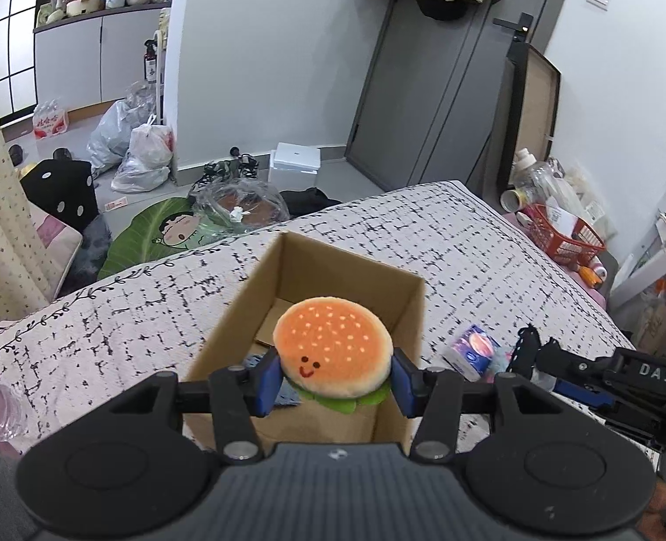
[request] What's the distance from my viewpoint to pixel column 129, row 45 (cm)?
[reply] About 143 cm from the camera.
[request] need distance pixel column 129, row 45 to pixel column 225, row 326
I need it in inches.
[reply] Roughly 90 in.
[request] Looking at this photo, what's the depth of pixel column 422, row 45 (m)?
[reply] Estimated at 1.12 m.
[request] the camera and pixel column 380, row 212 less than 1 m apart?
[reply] Yes
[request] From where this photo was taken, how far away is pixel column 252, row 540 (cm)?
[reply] 4 cm, roughly.
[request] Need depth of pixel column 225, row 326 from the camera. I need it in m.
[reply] Roughly 0.24 m.
